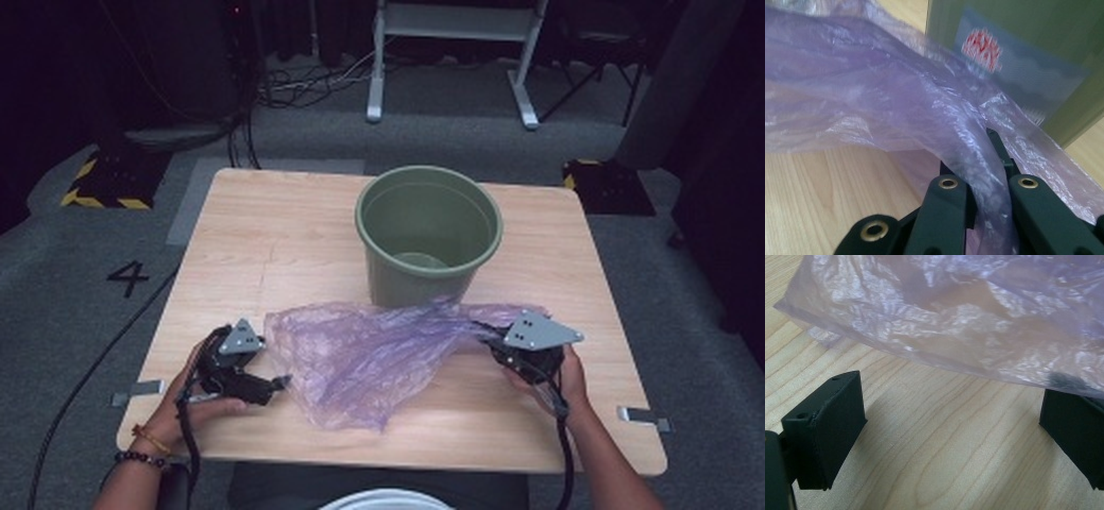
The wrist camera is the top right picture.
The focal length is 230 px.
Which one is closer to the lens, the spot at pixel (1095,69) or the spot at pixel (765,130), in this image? the spot at pixel (1095,69)
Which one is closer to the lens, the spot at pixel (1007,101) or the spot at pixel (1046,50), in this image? the spot at pixel (1046,50)
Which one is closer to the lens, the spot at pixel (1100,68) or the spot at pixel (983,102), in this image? the spot at pixel (1100,68)
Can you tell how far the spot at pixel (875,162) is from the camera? ~19.2 cm
